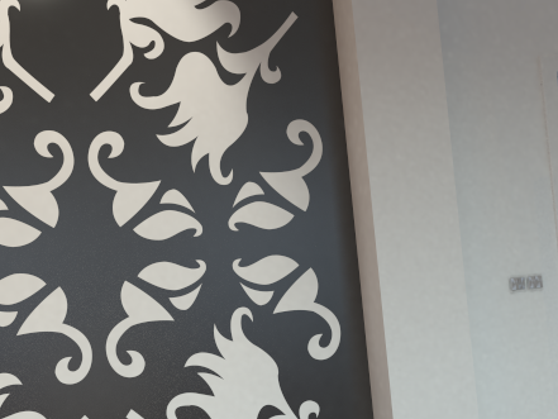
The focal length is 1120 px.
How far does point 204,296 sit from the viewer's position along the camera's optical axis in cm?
477

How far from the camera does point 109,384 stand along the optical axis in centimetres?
458

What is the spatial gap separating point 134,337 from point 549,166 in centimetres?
213

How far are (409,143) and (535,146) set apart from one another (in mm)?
766

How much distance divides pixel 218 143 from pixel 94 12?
0.76 m

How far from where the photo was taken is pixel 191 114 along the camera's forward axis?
486cm

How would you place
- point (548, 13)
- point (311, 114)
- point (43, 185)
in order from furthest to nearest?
point (548, 13), point (311, 114), point (43, 185)

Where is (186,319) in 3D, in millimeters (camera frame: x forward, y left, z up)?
(4727, 391, -466)

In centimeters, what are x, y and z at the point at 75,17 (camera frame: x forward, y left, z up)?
(474, 86, 80)

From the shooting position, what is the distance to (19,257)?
453cm

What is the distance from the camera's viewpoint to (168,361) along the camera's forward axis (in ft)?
15.3

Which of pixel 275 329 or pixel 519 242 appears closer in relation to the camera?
pixel 275 329

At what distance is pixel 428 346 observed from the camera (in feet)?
15.9

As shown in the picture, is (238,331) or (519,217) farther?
(519,217)

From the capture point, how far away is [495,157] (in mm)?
5314

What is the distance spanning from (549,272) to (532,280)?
108 millimetres

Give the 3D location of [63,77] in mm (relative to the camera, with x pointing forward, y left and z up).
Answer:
(4692, 899, 549)

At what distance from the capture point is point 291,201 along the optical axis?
4.96 m

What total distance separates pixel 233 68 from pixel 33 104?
89cm

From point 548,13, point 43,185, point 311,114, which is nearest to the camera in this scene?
point 43,185

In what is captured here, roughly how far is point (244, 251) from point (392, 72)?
1.00 metres

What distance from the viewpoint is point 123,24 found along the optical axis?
4.81 meters
